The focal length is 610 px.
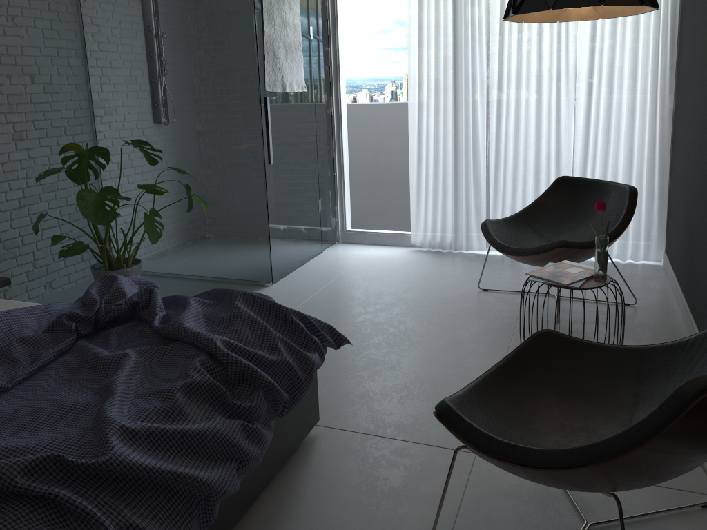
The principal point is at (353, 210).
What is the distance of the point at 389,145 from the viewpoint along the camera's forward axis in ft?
16.4

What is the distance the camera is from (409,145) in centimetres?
480

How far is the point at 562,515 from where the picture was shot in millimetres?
1870

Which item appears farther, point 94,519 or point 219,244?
point 219,244

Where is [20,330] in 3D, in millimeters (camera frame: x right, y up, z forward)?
(-1105, -397, 2022)

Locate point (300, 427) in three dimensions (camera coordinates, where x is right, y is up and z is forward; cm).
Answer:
(-19, -79, 223)

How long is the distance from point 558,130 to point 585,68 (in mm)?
457

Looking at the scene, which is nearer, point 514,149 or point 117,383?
point 117,383

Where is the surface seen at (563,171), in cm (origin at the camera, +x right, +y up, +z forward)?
(153, 29, 445)

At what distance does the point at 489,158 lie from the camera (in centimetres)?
460

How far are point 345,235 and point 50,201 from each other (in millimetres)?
2290

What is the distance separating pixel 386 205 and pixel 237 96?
1.68 meters

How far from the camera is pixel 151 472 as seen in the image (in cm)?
133

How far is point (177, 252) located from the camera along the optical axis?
4.41 m

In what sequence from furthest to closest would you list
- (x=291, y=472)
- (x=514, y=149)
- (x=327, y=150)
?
1. (x=327, y=150)
2. (x=514, y=149)
3. (x=291, y=472)

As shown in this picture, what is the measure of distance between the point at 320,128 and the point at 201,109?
1.05m

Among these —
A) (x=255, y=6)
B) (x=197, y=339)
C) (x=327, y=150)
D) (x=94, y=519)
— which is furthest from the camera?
(x=327, y=150)

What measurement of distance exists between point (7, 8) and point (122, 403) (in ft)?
10.7

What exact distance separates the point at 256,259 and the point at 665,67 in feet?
9.94

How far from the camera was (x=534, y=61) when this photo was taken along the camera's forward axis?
4.39 metres

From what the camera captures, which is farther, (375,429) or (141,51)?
(141,51)

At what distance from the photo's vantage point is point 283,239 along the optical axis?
14.1ft

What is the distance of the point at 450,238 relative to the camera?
16.0 ft
